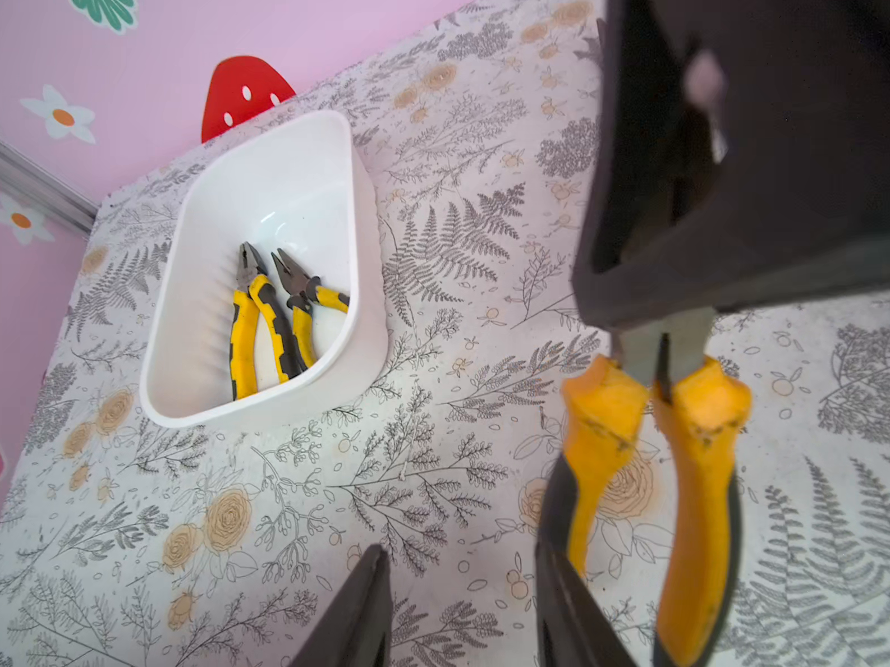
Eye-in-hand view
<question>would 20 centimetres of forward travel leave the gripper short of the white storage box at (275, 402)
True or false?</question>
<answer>False.</answer>
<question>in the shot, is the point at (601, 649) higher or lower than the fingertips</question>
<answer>Lower.</answer>
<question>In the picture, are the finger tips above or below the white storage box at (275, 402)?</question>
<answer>Below.</answer>
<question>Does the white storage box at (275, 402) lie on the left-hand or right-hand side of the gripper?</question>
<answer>Left.</answer>
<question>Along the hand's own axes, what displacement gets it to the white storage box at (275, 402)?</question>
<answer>Left: 11.5 centimetres, down: 3.9 centimetres, forward: 11.9 centimetres.</answer>
